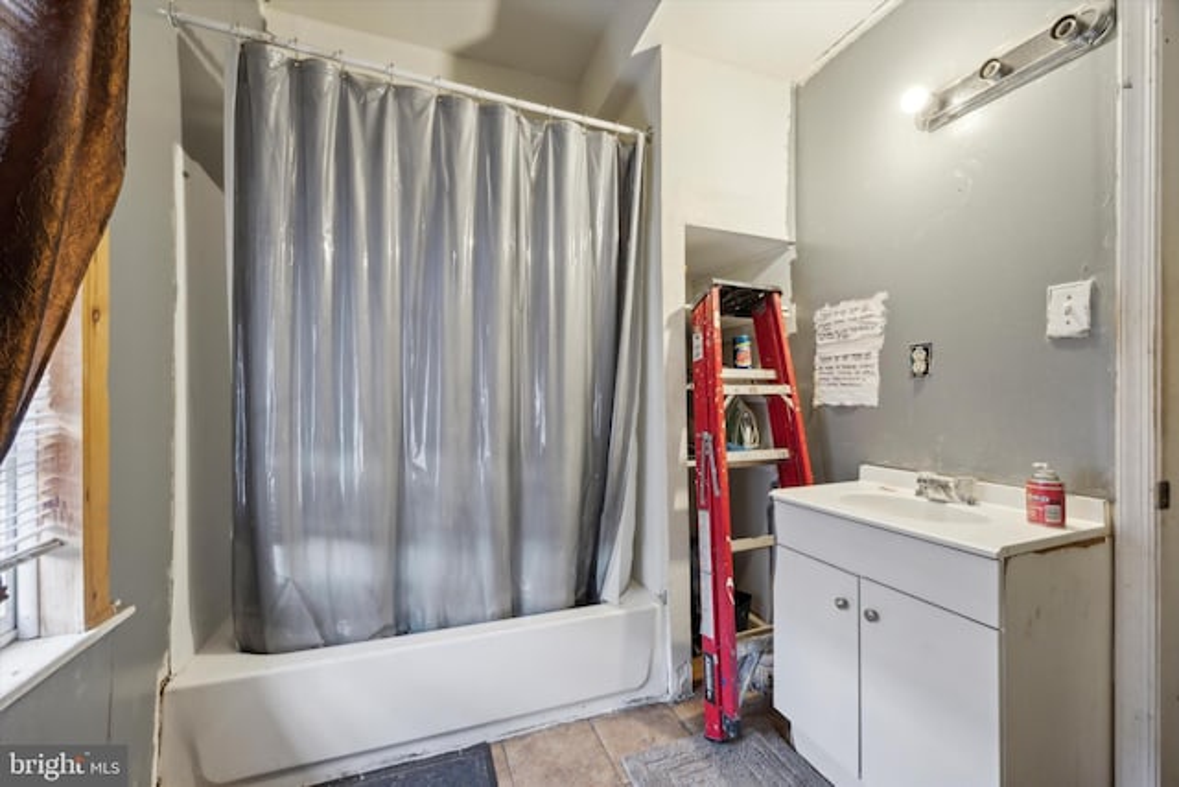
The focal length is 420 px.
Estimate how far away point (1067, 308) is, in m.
0.998
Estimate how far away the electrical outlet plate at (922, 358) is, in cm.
130.7
